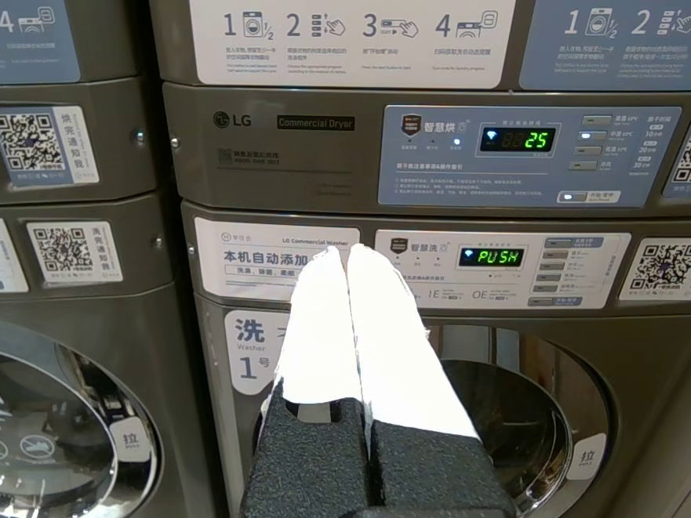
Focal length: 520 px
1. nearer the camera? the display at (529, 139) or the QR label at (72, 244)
The display
